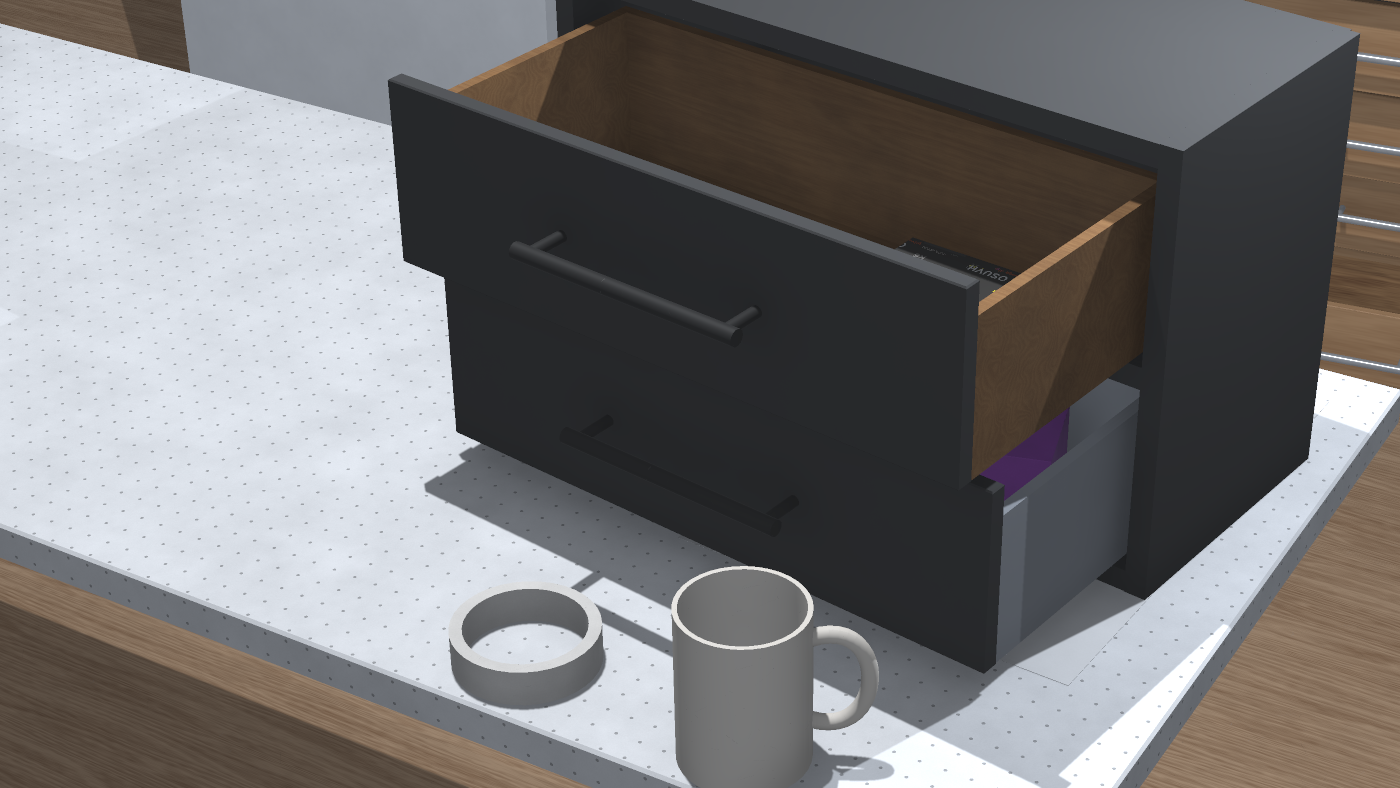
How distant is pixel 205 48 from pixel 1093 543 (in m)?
2.016

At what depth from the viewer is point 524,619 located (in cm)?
159.8

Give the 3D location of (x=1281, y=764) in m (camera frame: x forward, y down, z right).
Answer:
(2.800, 0.399, 0.626)

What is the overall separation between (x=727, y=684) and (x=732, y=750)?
46 mm

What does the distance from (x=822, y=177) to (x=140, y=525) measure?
49.9 centimetres

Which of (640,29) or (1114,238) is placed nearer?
(1114,238)

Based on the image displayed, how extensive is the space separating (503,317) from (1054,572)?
39.1cm

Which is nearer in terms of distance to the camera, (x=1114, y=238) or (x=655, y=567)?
(x=1114, y=238)

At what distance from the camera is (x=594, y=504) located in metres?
1.708

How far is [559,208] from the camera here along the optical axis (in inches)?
60.53

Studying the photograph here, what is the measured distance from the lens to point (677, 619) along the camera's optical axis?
142.4 centimetres

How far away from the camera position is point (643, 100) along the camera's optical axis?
1.760 m

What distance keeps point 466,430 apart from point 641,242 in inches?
11.63

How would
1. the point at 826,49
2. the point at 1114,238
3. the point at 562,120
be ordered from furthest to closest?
the point at 562,120 → the point at 826,49 → the point at 1114,238

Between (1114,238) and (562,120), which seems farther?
(562,120)

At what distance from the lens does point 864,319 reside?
1411mm

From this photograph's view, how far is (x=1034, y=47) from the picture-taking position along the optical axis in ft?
5.158

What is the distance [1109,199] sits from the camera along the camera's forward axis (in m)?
1.536

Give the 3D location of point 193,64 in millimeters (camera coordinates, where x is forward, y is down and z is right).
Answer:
(3343, -424, -651)

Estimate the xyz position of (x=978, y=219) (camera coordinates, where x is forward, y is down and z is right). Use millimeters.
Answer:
(1609, -108, 172)

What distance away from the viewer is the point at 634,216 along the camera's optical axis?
1.498 meters

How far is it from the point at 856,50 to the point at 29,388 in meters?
0.667

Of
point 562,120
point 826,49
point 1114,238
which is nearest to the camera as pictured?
point 1114,238
